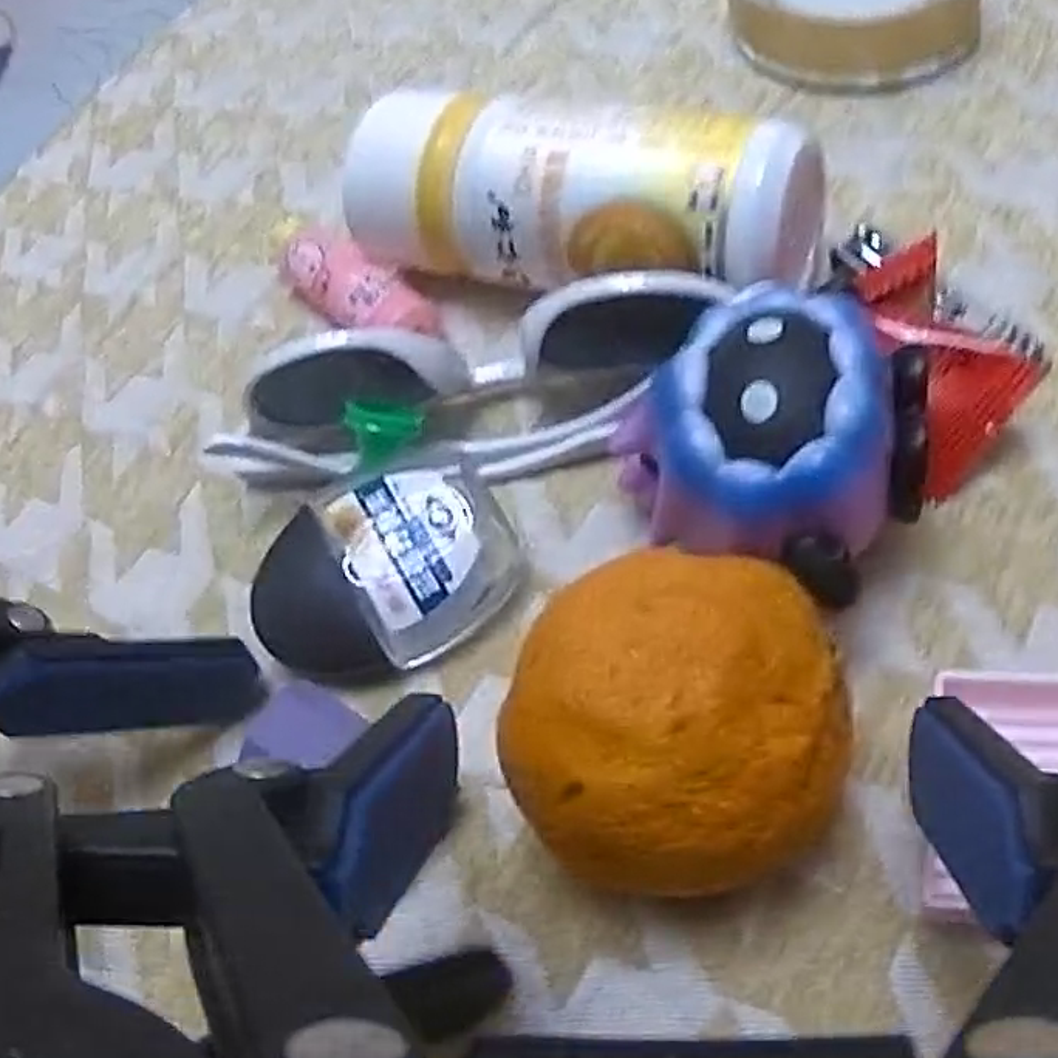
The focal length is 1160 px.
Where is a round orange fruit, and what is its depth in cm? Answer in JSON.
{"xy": [676, 718], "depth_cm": 14.9}
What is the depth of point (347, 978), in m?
0.063
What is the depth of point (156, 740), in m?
0.211
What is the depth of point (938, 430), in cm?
21.9
